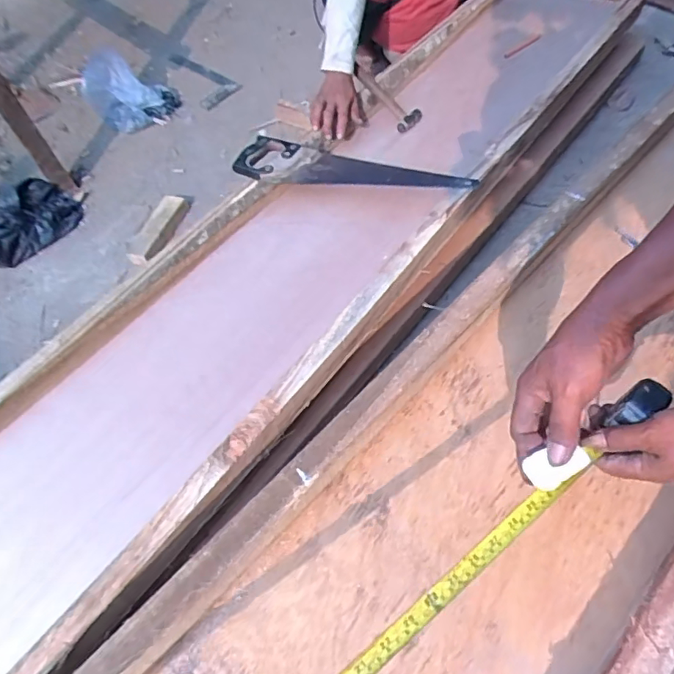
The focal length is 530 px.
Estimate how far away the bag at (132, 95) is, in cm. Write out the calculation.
Edge pixels: (83, 70), (166, 122)
Actual size ≈ 30.6 cm
Size in the image = √((166 − 83)² + (122 − 70)²) = 98 px
Depth = focal length × actual size / size in the image = 530 × 30.6 / 98 = 165.5 cm
